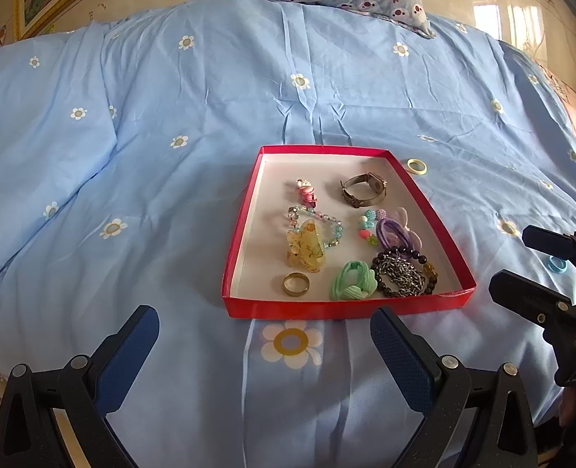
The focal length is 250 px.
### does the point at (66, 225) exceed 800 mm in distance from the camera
no

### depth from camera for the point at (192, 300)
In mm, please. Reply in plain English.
211 mm, roughly.

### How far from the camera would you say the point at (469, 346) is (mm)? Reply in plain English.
Maybe 146 mm.

